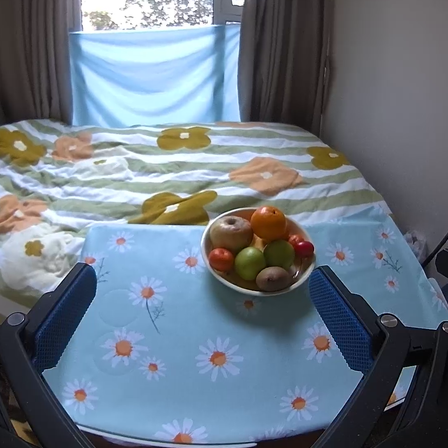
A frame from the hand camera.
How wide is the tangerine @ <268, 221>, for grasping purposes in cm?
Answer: 5.7 cm
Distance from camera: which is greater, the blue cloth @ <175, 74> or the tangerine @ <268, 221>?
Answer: the blue cloth
